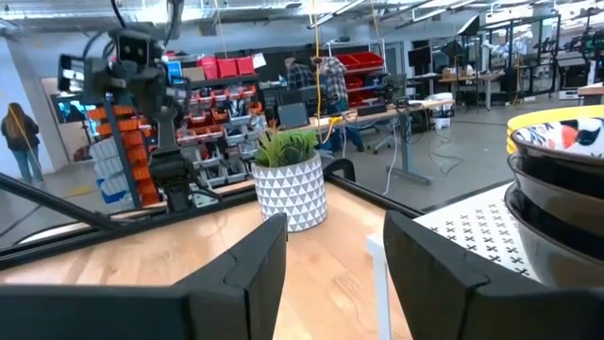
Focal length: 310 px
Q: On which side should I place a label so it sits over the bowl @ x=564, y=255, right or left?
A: right
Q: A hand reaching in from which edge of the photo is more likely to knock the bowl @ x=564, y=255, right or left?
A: right
